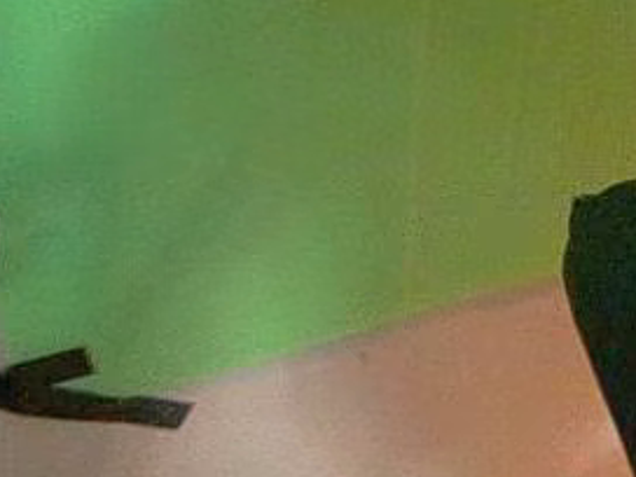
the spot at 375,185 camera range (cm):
34.1
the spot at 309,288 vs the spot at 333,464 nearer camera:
spot at 309,288
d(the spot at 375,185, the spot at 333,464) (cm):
15.1
